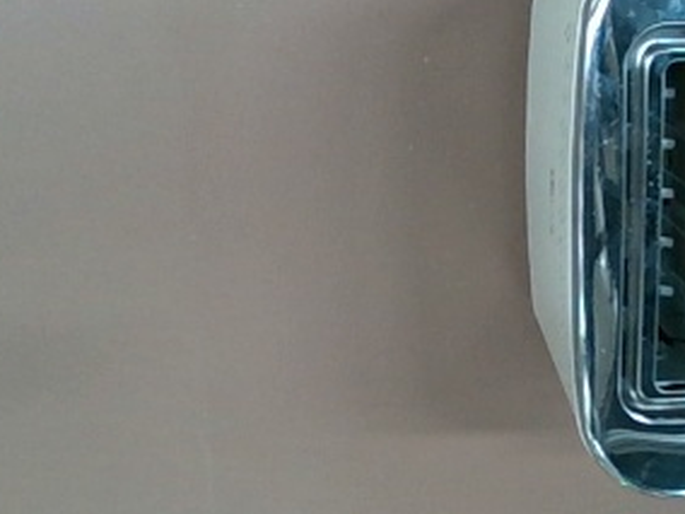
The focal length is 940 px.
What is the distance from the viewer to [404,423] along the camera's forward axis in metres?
0.597

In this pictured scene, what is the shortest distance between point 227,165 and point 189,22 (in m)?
0.085

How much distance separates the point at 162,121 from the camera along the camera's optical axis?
54.9 centimetres

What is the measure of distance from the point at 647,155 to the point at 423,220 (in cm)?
20.9

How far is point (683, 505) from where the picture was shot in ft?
1.979

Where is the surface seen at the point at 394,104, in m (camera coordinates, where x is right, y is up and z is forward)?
(0.031, 0.089, 0.539)

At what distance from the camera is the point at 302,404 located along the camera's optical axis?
0.597 metres

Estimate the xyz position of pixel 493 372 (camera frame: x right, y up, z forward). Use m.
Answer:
(0.095, -0.072, 0.584)

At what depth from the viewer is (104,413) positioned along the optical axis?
0.606 metres

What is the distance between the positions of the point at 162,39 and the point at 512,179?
0.218 meters

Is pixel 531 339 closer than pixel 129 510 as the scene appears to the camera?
Yes

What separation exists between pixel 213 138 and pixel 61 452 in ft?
0.756

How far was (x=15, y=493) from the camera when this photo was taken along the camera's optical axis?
24.67 inches

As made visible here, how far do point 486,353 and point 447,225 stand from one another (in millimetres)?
86

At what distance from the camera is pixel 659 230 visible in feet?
1.222

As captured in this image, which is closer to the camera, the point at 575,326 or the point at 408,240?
the point at 575,326

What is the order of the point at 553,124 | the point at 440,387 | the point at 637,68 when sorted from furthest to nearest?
the point at 440,387 > the point at 553,124 > the point at 637,68

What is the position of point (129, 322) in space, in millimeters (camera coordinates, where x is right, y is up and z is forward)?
(-131, -40, 587)

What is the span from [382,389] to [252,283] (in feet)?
0.347

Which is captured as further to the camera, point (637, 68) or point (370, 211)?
point (370, 211)

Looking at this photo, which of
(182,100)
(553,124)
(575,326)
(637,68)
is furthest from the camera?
(182,100)

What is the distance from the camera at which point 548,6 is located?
17.41 inches

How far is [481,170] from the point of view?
1.793ft
